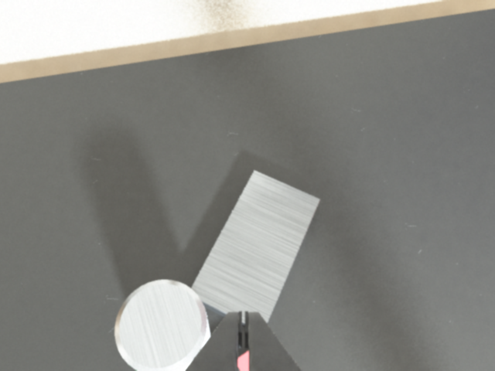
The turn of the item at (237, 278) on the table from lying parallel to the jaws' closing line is 65 deg.
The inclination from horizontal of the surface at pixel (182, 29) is 90 deg.
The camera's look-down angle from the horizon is 63 deg.
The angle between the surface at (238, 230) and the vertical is 90 deg.
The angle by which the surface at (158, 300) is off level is 0 deg.
